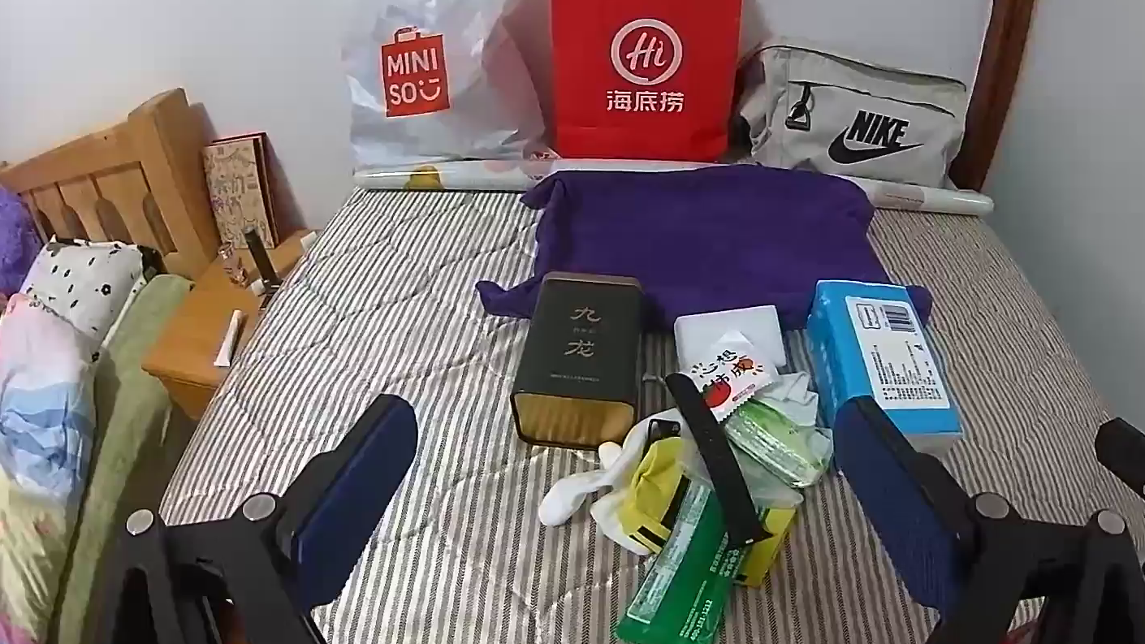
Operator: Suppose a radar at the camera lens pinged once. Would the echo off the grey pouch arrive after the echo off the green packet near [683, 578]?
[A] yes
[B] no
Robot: [A] yes
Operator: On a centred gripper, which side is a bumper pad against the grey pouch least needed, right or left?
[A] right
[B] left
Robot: [B] left
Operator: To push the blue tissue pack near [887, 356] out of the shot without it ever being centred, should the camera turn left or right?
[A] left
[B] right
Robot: [A] left
